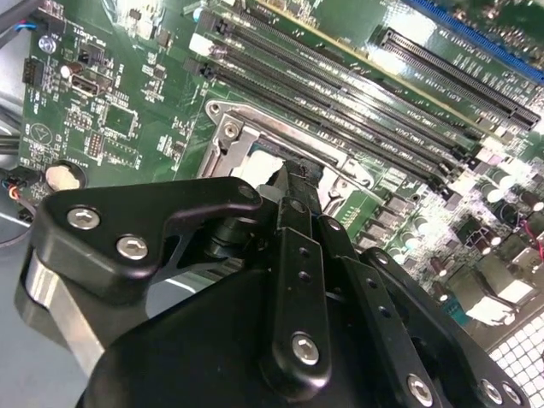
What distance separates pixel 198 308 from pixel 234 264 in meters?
0.041

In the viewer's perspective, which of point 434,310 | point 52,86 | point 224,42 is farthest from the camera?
point 52,86

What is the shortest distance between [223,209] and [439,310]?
72mm

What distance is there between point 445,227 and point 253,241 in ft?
0.491

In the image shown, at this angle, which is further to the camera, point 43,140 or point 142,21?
point 43,140

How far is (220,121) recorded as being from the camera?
0.582 feet

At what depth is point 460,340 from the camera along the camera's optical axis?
0.091 meters

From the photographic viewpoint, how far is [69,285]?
6.7 cm

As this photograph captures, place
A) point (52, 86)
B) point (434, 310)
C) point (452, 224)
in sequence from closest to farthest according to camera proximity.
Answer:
1. point (434, 310)
2. point (52, 86)
3. point (452, 224)

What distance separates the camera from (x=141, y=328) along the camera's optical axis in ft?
0.197

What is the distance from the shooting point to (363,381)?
0.070 m

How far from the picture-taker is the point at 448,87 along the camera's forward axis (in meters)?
0.163

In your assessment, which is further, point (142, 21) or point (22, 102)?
point (22, 102)

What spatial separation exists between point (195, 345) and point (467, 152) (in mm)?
167

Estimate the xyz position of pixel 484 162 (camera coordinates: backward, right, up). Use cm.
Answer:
(-16.9, 10.7, 2.1)

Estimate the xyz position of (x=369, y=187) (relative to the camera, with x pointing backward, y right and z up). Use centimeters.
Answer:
(-19.7, 5.7, 0.9)

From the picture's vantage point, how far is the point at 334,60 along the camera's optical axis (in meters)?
0.162

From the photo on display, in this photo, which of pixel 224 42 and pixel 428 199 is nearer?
pixel 224 42

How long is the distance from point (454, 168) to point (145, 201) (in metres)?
0.160

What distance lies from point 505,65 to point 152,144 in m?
0.185

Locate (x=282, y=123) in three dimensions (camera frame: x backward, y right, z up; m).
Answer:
(-0.180, 0.006, 0.043)

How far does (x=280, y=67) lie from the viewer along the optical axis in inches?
6.51

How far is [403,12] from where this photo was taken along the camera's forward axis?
0.504 feet
